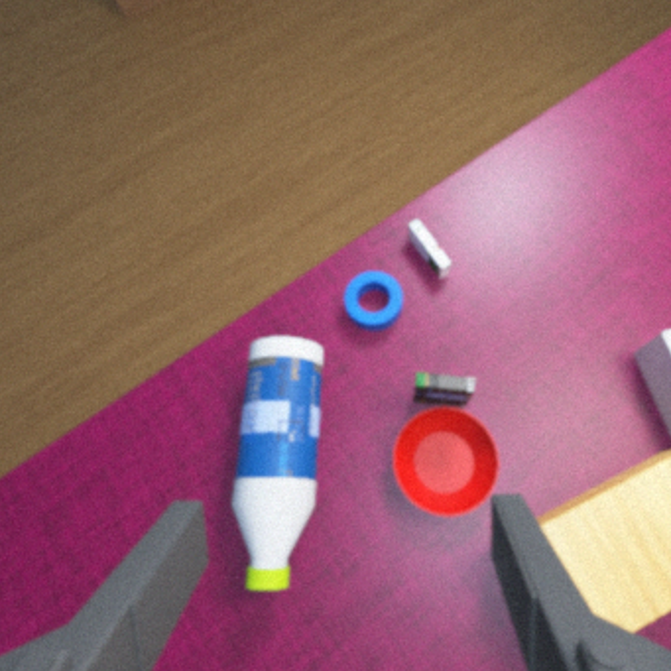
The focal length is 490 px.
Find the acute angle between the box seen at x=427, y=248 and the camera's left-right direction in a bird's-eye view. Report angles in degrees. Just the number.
61
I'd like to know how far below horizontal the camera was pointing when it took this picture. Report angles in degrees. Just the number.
69
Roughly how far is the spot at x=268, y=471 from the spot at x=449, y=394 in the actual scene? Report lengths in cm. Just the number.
15
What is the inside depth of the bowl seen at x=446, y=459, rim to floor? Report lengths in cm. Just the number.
2
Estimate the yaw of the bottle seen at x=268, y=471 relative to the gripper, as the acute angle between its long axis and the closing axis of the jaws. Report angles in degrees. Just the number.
88
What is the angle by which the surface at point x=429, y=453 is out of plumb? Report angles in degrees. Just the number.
89
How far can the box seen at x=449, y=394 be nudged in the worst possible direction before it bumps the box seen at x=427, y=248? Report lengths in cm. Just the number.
11
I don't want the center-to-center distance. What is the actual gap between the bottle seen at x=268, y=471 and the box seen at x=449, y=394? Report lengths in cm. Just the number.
8
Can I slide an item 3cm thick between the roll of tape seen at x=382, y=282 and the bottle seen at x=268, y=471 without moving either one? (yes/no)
yes
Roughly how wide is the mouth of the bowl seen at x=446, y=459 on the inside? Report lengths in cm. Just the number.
8
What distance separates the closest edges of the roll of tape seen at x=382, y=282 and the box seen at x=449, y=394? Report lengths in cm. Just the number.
6
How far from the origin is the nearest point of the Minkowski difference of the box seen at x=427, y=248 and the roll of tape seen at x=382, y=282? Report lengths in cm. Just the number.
4
